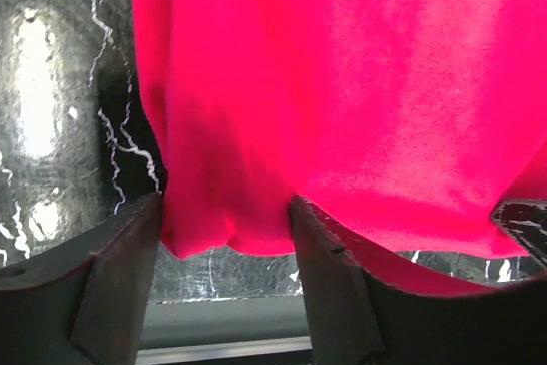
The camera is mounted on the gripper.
Right or left: which way to slide the gripper toward the red cloth located at x=348, y=60?
right
How much farther forward along the gripper's axis is the red cloth located at x=348, y=60 than the fingertips? [cm] Leave out the unit.
3.5
